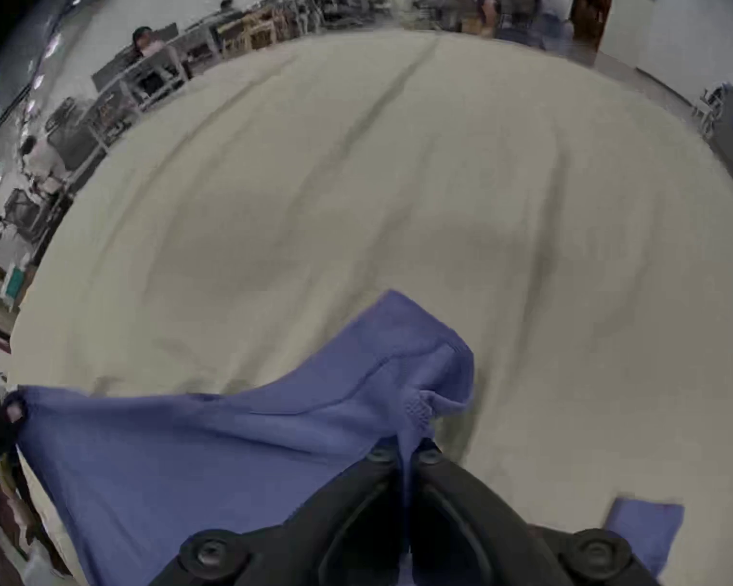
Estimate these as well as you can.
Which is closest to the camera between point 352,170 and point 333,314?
point 333,314
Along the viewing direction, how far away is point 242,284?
8.3 inches
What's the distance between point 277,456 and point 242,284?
5.5 inches
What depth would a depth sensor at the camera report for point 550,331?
6.1 inches
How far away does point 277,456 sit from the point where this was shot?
7.3 inches
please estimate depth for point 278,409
7.4 inches
